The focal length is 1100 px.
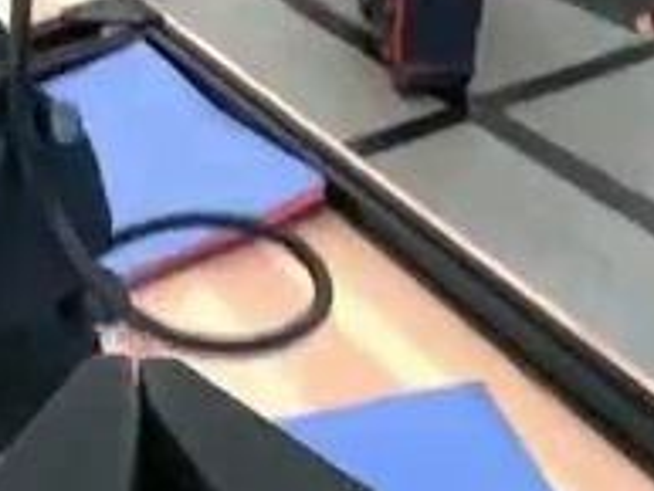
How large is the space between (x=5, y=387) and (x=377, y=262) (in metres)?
0.289

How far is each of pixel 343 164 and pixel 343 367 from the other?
0.162m

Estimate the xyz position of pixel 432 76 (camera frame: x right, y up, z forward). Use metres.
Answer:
(0.226, 0.394, 2.714)

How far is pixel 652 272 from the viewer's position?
223.0 cm

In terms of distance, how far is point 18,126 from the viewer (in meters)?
0.321

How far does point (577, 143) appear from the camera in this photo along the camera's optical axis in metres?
2.578

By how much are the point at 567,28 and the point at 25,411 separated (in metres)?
2.776

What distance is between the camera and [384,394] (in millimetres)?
544

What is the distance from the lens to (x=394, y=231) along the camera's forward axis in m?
0.629

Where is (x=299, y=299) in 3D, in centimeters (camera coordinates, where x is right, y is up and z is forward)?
(-1.7, -2.8, 59.9)

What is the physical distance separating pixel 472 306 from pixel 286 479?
510 mm

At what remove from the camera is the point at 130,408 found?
91mm

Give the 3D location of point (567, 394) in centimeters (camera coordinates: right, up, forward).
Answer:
(10.3, -6.7, 54.4)

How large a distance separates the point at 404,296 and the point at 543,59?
7.754 ft

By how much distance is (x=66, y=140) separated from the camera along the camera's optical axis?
0.336 m

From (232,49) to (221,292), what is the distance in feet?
7.714

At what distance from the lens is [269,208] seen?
2.120ft

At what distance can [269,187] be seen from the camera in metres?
0.659
